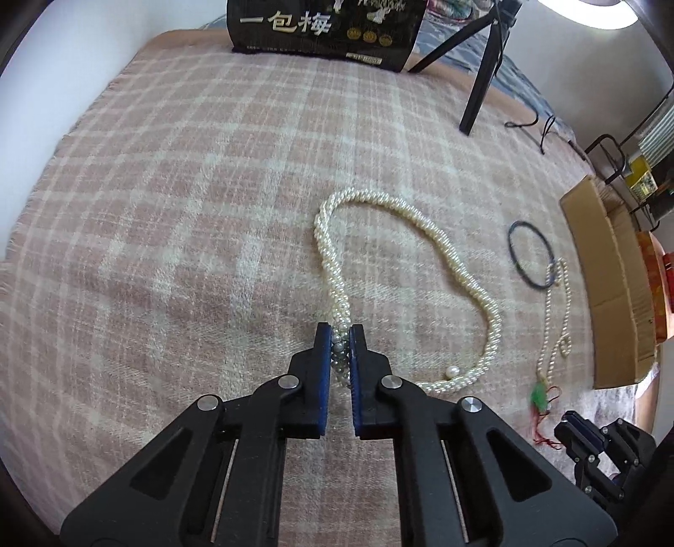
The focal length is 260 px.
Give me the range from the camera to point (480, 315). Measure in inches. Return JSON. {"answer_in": 6.3}
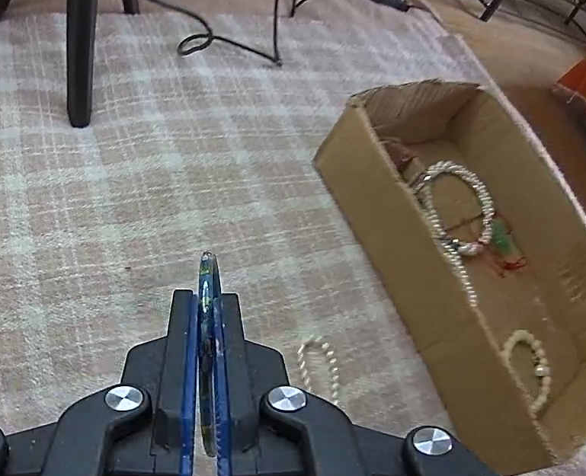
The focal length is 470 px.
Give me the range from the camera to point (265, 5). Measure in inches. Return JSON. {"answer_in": 16.2}
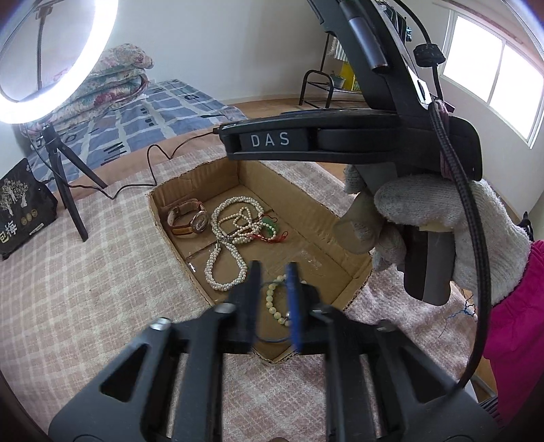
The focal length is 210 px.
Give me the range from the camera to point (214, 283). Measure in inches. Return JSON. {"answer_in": 9.0}
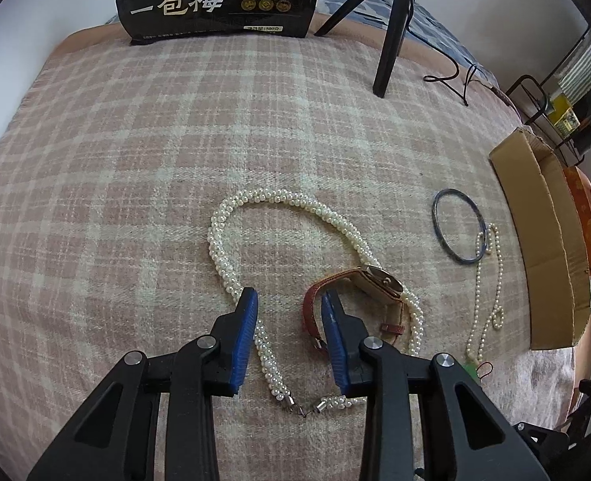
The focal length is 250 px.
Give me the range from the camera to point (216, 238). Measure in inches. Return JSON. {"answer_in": 5.3}
